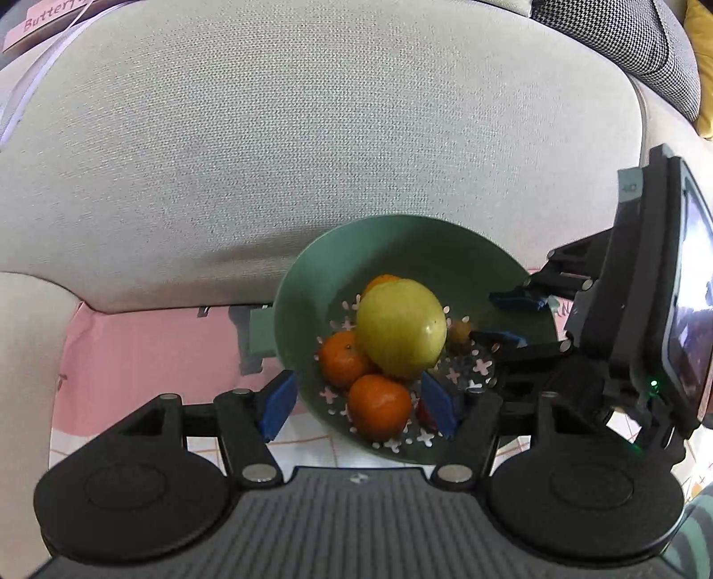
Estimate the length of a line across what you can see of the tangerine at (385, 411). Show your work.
Actual size ≈ 4.3 cm
Edges: (348, 396), (407, 420)
Apparent size = √((407 − 348)² + (420 − 396)²) = 64 px
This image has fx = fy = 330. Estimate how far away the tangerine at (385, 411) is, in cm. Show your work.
Distance = focal length × actual size ÷ apparent size = 330 × 4.3 ÷ 64 = 22.2 cm
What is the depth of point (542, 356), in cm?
16.7
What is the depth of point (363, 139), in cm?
25.0
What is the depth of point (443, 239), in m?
0.279
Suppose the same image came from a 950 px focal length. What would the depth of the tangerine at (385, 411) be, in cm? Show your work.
Distance = focal length × actual size ÷ apparent size = 950 × 4.3 ÷ 64 = 63.8 cm
